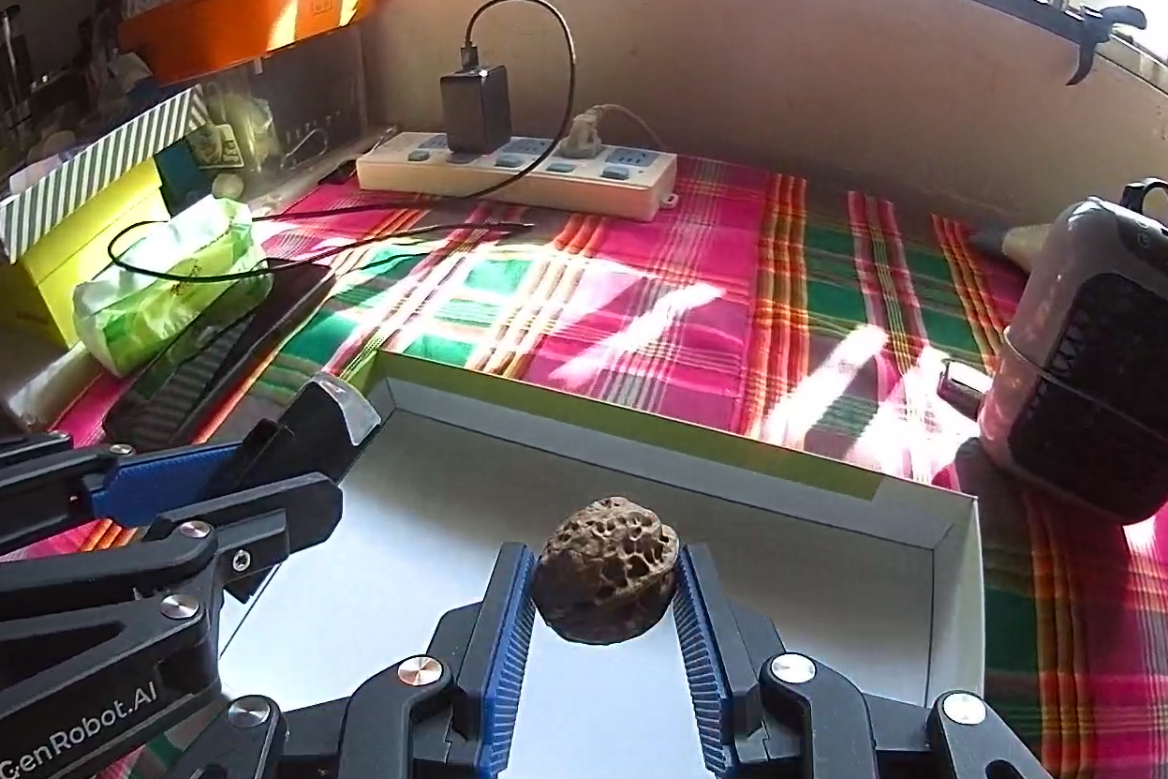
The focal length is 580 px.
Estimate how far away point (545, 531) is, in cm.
20.5
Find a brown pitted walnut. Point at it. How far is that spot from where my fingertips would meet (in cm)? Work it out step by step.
Where the fingertips would meet: at (602, 574), depth ≈ 12.9 cm
Brown pitted walnut: at (604, 575), depth ≈ 10.4 cm
Forward = object depth − fingertip depth = 10.4 − 12.9 = -2.5 cm
Right of the fingertips ≈ 0.0 cm
Down from the fingertips ≈ -0.7 cm
Distance = √(forward² + right² + down²) = √((-2.5)² + 0.0² + (-0.7)²) = 2.6 cm
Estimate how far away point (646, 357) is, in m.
0.272
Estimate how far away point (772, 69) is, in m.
0.412
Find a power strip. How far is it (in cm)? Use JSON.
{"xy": [626, 182], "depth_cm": 35.9}
